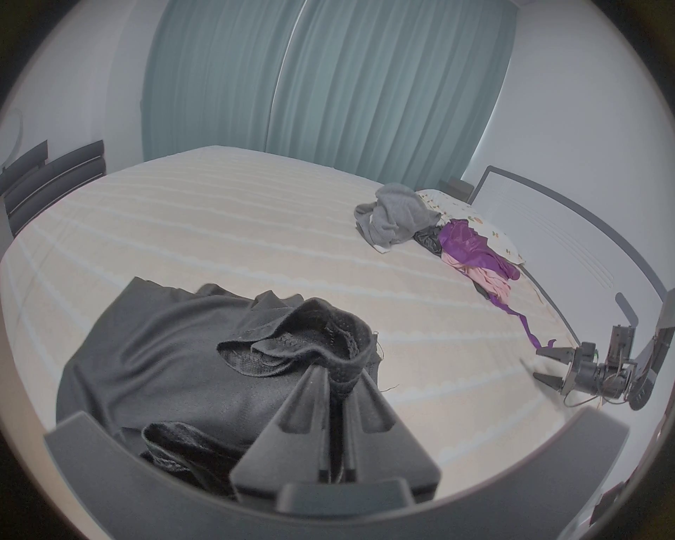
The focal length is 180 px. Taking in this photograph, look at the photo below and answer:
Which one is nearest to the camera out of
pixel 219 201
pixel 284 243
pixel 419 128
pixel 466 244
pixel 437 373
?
pixel 437 373

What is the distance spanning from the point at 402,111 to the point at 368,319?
1.579 m

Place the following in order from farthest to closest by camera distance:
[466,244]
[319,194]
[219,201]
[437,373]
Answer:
[319,194], [466,244], [219,201], [437,373]

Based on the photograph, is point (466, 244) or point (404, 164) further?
point (404, 164)

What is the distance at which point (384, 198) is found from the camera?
41.6 centimetres

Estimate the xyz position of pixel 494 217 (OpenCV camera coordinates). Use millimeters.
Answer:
(972, -329, 878)

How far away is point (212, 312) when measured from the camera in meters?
0.153

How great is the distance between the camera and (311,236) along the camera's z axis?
0.355 metres

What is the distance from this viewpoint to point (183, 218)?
0.287 m

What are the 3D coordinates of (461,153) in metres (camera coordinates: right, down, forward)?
(1.072, -1.006, 1.206)

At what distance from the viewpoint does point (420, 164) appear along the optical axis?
133.9cm

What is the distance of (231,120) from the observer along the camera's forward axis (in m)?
1.116

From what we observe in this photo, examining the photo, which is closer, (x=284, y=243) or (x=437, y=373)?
(x=437, y=373)

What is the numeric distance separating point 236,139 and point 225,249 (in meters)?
1.604

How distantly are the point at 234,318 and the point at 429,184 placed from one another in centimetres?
180.9

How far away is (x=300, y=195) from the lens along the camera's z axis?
1.697ft

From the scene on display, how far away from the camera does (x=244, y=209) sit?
1.214 feet

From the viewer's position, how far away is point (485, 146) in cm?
102.6

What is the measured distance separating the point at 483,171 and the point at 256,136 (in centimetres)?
181.8

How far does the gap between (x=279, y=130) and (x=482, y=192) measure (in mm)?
1602

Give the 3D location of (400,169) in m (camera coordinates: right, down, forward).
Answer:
(0.537, -0.856, 1.374)

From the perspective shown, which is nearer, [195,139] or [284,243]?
[284,243]

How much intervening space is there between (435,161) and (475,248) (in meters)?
1.350
